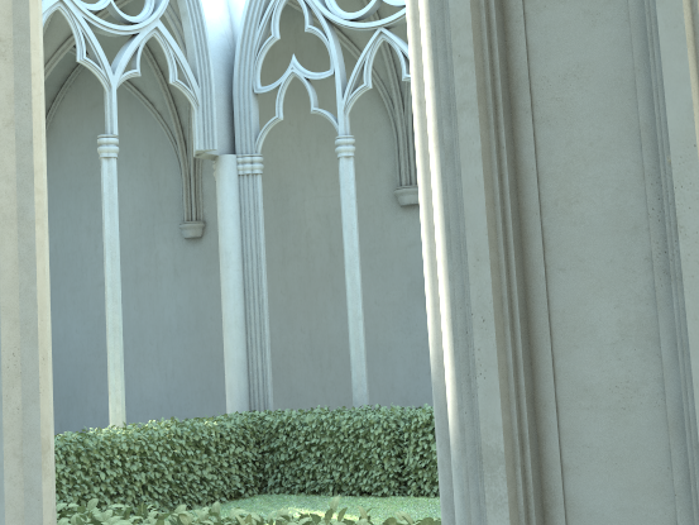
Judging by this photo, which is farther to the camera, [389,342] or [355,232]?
[389,342]

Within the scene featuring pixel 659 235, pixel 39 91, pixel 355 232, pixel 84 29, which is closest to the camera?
pixel 659 235

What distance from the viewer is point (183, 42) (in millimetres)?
13803

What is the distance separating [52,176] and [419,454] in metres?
13.6

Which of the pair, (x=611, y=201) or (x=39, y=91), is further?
(x=39, y=91)

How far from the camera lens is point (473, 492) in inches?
87.0

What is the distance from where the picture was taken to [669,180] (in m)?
1.95

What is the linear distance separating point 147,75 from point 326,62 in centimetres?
352

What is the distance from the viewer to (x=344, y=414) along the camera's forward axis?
12234 millimetres

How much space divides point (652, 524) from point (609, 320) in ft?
1.20

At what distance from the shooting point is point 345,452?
1167cm

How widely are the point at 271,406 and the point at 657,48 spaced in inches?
471

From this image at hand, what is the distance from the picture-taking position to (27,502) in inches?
131

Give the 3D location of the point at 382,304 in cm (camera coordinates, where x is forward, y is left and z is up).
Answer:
(1775, -52, -65)

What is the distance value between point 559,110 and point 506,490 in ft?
2.36

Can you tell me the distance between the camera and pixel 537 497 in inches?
83.1

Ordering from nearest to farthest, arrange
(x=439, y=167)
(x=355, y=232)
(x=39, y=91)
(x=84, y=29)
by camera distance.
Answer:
(x=439, y=167), (x=39, y=91), (x=84, y=29), (x=355, y=232)

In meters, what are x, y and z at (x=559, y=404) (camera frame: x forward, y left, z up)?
(2.12, -0.39, -0.26)

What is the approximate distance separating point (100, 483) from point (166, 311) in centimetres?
1002

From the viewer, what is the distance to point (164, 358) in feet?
67.0

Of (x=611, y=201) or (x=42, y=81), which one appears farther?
(x=42, y=81)

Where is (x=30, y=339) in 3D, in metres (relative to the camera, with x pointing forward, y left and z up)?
(3.36, 0.95, -0.23)

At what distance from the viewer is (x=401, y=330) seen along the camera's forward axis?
57.5ft
